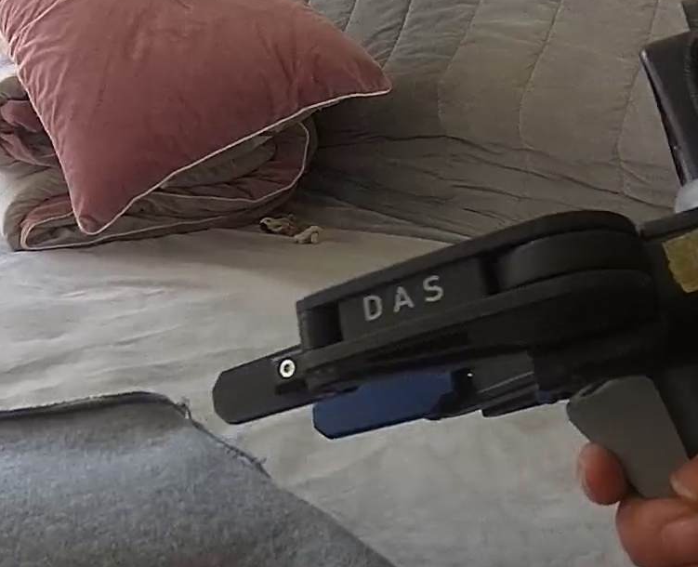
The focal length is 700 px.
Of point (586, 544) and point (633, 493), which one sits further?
point (586, 544)

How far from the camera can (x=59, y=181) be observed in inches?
35.67

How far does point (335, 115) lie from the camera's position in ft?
3.650

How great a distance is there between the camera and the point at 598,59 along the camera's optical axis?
776mm

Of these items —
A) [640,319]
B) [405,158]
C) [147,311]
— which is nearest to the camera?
[640,319]

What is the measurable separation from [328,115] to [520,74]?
0.371 meters

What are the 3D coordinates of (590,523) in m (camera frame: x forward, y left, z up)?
(0.299, -0.116, -0.107)

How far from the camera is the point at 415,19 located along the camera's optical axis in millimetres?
1030

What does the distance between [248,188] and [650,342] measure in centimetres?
94.2

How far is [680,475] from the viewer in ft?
0.473

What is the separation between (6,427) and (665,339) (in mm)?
236

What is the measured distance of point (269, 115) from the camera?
81.8 cm

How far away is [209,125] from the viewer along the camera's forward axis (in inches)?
31.23

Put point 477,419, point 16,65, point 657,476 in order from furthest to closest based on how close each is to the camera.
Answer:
point 16,65, point 477,419, point 657,476

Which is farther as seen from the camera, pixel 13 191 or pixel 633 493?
pixel 13 191

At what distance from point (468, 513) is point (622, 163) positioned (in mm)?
565

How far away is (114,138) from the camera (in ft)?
2.527

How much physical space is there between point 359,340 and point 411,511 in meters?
0.167

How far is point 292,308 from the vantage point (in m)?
0.603

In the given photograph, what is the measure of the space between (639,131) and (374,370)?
2.196 feet

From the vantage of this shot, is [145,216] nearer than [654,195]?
No

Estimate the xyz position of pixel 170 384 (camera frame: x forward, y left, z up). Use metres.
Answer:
(0.433, 0.114, -0.063)

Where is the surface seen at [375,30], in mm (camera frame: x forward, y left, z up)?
(1098, -50, 422)
